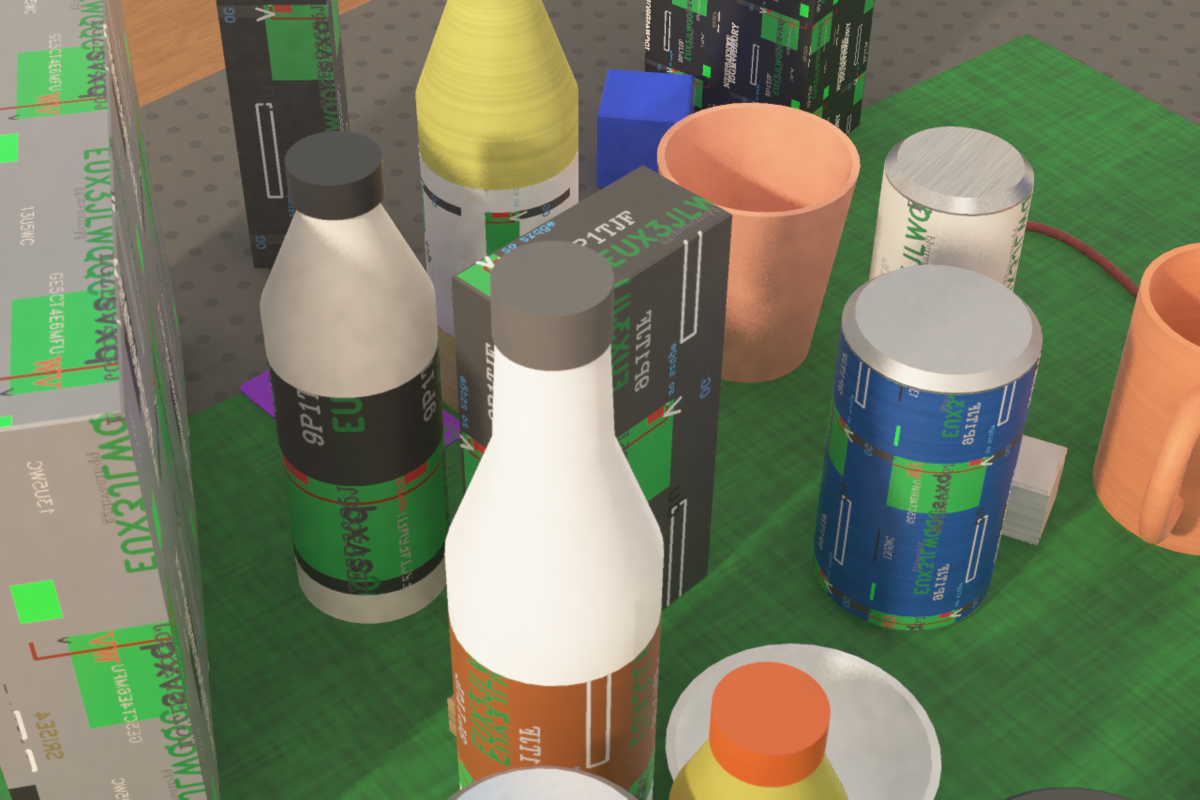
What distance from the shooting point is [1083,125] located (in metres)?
0.921

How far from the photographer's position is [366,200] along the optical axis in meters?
0.568

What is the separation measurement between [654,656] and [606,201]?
148mm

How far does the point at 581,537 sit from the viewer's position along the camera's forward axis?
47.7cm

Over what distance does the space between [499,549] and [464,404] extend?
11.1 cm

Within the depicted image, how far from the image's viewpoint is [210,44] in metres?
2.128

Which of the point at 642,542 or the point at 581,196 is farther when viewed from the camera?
the point at 581,196

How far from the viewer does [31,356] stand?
460 millimetres

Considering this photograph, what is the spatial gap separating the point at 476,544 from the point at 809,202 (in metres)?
0.330

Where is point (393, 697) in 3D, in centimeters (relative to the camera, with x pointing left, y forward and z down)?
(7.2, 64.4, 10.4)

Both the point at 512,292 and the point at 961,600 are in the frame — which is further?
the point at 961,600

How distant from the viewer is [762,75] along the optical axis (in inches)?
34.01

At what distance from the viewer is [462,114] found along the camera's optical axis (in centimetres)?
65.9

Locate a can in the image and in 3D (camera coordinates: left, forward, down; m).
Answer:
[922, 444], at (-0.105, 0.604, 0.015)

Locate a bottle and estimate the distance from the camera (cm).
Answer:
[555, 543], 47.6 cm

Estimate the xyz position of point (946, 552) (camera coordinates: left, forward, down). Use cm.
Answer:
(-11.9, 63.7, 5.2)

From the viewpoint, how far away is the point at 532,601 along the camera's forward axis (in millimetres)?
483

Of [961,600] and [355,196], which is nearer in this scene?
[355,196]

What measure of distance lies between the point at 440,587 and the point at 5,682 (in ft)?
0.686
